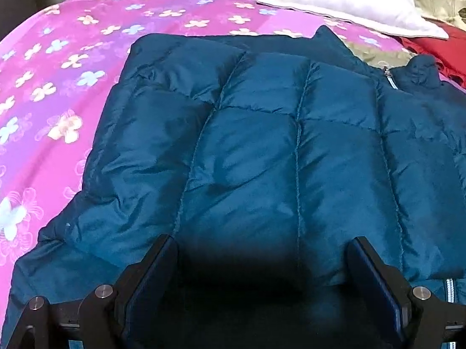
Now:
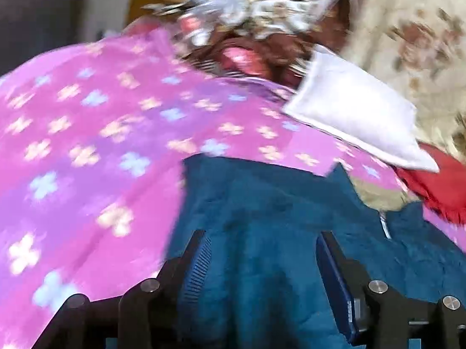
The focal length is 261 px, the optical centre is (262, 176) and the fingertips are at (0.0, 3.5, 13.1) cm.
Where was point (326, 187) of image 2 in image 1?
[311, 44]
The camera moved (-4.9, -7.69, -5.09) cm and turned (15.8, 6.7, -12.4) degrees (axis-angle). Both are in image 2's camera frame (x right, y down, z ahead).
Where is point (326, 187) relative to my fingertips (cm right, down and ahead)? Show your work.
Match in image 1: (311, 44)
Lens distortion: too large to triangulate
Depth ≈ 35.9 cm
Right of the camera ≈ 9.1 cm
Down from the camera ≈ 1.5 cm
From the fingertips = (right, down, depth) − fingertips = (9.1, 1.5, 35.9) − (0.0, 3.5, 13.1) = (9.1, -2.0, 22.8) cm
Between the fingers? no
